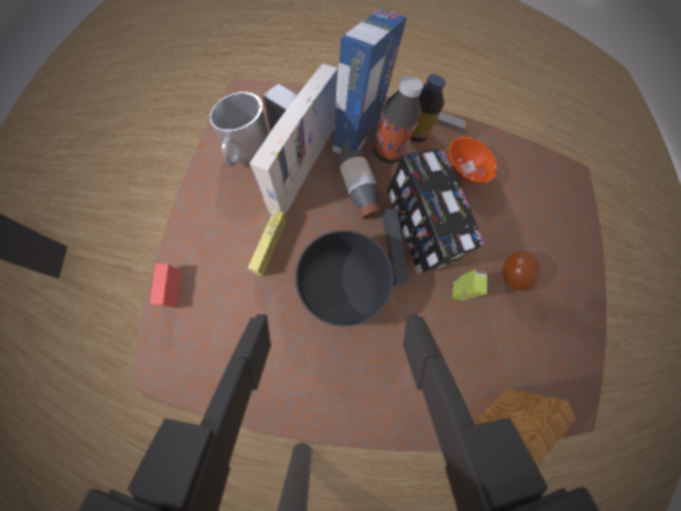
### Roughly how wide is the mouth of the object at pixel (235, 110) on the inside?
~8.0 centimeters

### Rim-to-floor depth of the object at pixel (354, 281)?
~5.8 centimeters

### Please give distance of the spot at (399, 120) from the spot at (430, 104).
~8.3 centimeters

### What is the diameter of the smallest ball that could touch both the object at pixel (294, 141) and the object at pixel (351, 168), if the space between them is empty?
~3.9 centimeters

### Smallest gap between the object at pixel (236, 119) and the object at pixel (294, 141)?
~6.3 centimeters

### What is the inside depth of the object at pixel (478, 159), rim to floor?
~3.8 centimeters

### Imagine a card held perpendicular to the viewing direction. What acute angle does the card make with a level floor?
~15°

